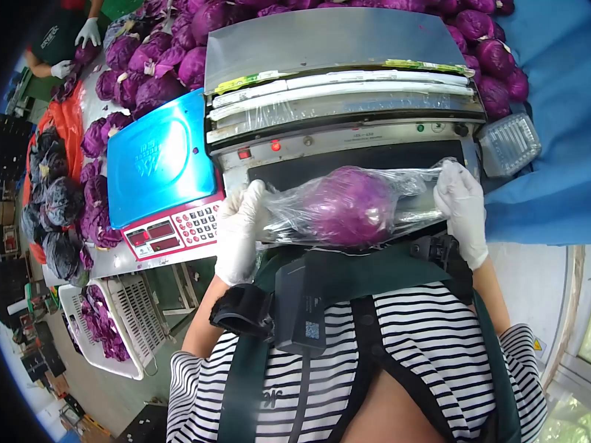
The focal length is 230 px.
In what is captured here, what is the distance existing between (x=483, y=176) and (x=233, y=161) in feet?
1.88

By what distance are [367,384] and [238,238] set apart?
0.19m

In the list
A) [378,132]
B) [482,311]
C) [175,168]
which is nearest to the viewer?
[482,311]

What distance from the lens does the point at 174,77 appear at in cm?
39.0

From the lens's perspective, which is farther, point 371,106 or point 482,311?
point 371,106

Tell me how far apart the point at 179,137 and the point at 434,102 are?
17.62 inches

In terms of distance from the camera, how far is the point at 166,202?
1.266 ft

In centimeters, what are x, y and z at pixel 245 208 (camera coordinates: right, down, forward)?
(-5.5, -1.5, 24.8)

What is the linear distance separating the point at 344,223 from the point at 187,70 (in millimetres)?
442

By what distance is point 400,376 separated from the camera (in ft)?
0.36

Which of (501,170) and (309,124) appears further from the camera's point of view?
(501,170)

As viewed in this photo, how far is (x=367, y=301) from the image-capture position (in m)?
0.18

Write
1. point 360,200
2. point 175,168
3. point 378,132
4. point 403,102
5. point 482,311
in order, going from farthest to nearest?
point 175,168, point 378,132, point 403,102, point 360,200, point 482,311

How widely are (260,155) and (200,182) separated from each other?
0.388ft

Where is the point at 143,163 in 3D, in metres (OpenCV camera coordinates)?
(-0.310, -0.114, 0.371)

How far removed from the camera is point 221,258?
10.07 inches

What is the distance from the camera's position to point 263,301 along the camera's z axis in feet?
0.55

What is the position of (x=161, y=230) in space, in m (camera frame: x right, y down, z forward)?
(-0.287, 0.018, 0.422)

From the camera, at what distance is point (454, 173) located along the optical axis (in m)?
0.21

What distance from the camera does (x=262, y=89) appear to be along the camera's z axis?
303 millimetres

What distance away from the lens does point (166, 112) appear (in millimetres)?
362

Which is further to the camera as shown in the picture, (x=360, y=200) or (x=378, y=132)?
(x=378, y=132)

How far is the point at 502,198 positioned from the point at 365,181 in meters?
0.40
